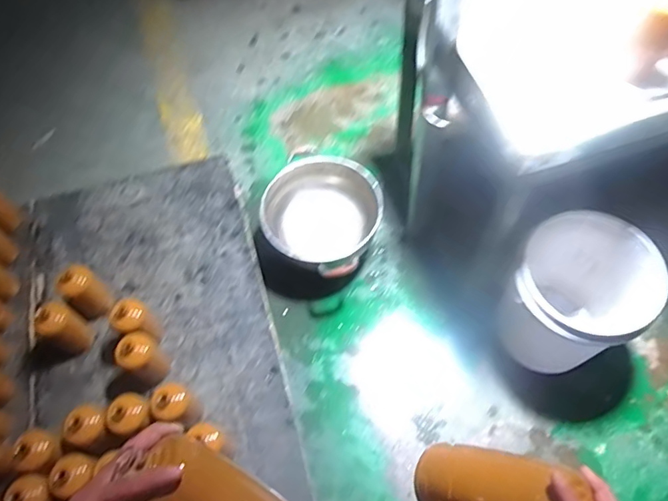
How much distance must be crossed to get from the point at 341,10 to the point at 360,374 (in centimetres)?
145.6

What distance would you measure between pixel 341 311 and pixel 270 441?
1.365 feet

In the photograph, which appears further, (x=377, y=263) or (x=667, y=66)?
(x=377, y=263)

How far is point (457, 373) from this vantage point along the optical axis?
1380 mm

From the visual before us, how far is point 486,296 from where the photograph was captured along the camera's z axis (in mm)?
1337

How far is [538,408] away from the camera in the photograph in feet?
4.361

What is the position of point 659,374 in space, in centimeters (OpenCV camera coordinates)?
(85.8, 32.7, 134.7)

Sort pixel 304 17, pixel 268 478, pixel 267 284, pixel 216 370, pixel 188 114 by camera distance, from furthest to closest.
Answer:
pixel 304 17, pixel 188 114, pixel 267 284, pixel 216 370, pixel 268 478

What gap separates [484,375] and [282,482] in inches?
22.72

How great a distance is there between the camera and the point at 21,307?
140.5 cm

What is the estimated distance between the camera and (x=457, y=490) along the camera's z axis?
0.490 m

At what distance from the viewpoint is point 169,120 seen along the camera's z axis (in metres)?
1.820

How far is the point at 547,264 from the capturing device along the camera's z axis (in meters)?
1.385

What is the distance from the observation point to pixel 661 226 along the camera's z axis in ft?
4.877

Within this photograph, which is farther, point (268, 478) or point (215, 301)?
point (215, 301)

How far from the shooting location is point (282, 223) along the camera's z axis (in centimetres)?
153.1

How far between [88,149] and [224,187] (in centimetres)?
54.6

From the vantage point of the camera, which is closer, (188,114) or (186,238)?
(186,238)

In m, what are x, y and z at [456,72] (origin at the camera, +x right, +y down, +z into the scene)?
(0.249, -0.361, 1.040)

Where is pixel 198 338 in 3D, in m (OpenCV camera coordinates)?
(-0.349, 0.225, 1.351)

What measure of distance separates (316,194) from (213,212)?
304 mm

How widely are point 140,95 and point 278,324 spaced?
986 mm

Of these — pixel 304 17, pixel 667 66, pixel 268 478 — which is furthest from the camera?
pixel 304 17
